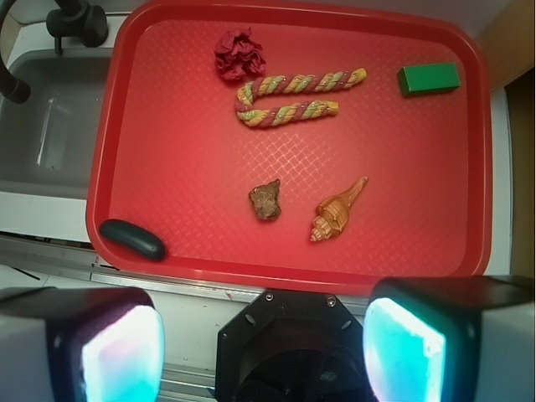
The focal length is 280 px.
**Question:** If the gripper drifted off the tan spiral seashell at (337,210) and ended up over the crumpled dark-red cloth ball at (240,54), which way did it drift, left or right?
**Answer:** left

**Question:** If the red textured plastic tray at (185,193) were pushed directly toward the centre of the photo, which way would it move in the image, right or left?
**Answer:** right

**Question:** Wiping the photo from its left edge toward its right edge, which gets reached sooner, the tan spiral seashell at (337,210) or the crumpled dark-red cloth ball at (240,54)?
**Answer:** the crumpled dark-red cloth ball

